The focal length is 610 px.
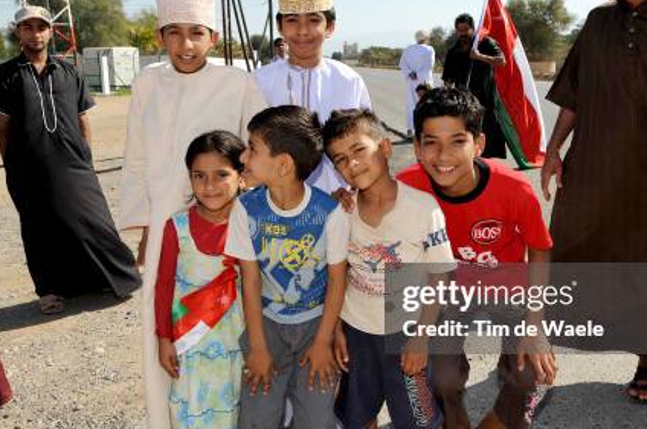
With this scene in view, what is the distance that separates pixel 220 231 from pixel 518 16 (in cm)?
6557

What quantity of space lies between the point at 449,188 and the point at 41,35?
306cm

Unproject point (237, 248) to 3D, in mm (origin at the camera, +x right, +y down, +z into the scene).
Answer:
(-292, 113, 2051)

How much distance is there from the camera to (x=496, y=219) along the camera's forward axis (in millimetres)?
2316

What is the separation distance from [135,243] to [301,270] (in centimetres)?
380

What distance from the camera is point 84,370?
3.32 m

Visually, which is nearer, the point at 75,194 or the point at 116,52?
the point at 75,194

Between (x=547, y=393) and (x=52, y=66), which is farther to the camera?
(x=52, y=66)

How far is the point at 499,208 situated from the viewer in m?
2.30

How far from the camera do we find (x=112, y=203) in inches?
287

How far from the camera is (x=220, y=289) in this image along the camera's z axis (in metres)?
2.19

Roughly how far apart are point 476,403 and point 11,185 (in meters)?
3.31

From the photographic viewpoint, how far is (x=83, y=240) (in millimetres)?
4185

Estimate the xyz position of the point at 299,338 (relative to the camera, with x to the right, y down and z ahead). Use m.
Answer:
(-0.08, 0.43, 2.15)

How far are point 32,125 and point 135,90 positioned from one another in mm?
2026

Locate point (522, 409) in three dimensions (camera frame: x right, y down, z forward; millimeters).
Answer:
(743, 730, 2323)

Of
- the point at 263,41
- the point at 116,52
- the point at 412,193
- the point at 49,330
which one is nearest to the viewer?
the point at 412,193

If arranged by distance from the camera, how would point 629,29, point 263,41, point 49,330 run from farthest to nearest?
point 263,41, point 49,330, point 629,29

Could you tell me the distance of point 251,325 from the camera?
209 cm

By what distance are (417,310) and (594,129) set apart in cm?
139

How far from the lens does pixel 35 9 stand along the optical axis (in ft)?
13.0

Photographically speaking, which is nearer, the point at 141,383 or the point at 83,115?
the point at 141,383

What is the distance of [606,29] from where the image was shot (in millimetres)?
2836
